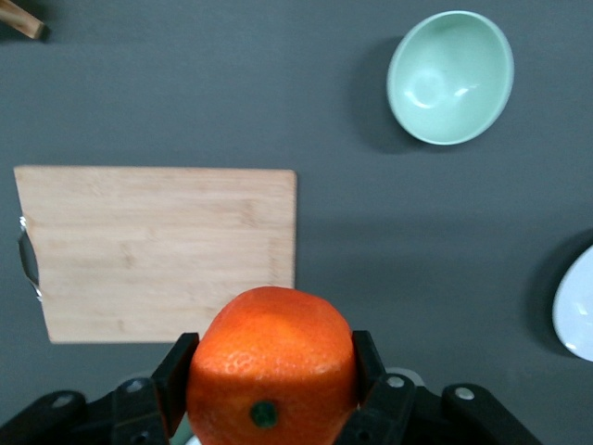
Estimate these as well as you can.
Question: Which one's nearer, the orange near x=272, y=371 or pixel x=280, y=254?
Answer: The orange near x=272, y=371 is nearer.

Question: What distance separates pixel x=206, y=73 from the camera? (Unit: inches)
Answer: Somewhere near 16.2 in.

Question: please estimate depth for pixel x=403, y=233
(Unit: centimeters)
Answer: I'd estimate 48.5 cm.

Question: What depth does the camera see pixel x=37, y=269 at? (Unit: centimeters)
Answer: I'd say 46.3 cm.

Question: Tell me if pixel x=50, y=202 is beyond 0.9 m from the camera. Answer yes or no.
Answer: No

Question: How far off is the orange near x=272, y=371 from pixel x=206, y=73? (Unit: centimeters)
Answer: Somewhere around 38.3 cm.

